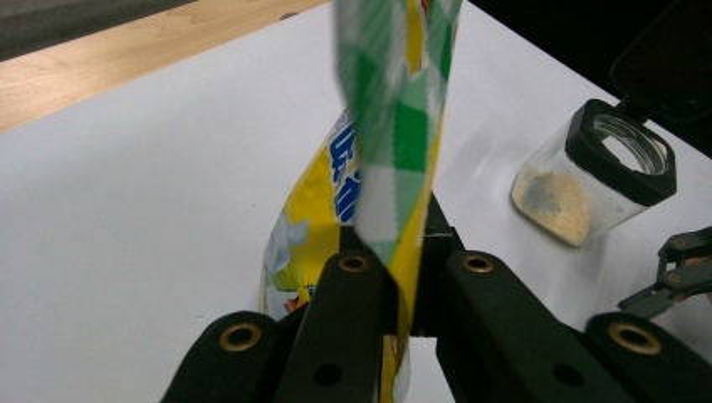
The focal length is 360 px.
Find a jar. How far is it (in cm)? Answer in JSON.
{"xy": [588, 172], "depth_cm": 24.7}
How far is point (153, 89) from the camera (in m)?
0.265
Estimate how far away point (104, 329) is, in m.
0.175
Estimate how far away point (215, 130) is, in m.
0.261
